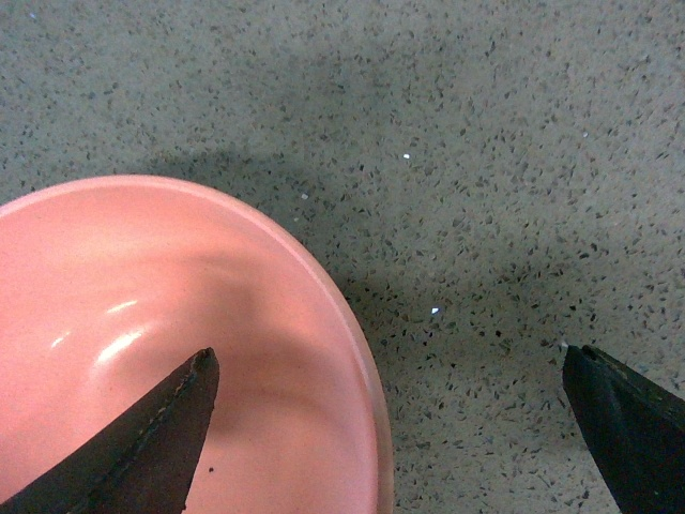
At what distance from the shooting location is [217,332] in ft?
0.470

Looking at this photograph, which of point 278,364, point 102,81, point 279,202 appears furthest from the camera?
point 102,81

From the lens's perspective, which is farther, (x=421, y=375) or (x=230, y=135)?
(x=230, y=135)

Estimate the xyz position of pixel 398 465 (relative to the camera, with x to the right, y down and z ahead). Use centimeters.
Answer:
(1.9, 6.9, 14.3)

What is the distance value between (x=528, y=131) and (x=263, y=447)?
0.484ft

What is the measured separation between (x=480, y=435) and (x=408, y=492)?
30 mm

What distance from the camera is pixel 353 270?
0.516 feet

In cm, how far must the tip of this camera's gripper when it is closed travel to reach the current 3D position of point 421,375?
5.3

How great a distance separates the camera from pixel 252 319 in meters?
0.137

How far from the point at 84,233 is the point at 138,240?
1.4cm

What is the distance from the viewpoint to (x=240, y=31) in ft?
0.607

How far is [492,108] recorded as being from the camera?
0.538 feet

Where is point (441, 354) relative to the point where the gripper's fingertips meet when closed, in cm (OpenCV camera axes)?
(2.6, 1.0, 4.7)

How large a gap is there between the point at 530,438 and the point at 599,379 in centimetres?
6.1

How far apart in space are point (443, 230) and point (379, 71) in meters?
0.072

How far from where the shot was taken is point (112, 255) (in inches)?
5.09

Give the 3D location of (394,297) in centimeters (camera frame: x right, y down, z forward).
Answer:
(1.8, 1.3, 15.4)

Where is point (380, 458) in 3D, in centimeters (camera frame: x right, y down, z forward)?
(0.8, 4.0, 8.7)

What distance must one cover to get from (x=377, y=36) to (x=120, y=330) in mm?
152

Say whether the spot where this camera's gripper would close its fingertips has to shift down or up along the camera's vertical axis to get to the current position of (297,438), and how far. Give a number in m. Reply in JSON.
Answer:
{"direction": "down", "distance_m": 0.032}

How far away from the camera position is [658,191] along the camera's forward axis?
0.150 meters

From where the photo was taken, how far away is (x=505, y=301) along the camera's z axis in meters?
0.149

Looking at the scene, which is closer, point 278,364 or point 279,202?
point 278,364

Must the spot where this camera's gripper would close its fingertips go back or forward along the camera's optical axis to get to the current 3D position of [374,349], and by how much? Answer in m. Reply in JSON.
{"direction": "forward", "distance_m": 0.050}

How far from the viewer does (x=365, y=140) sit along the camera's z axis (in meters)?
0.167

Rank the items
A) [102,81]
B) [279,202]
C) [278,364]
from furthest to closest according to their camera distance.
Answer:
1. [102,81]
2. [279,202]
3. [278,364]

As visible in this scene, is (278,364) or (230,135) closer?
(278,364)
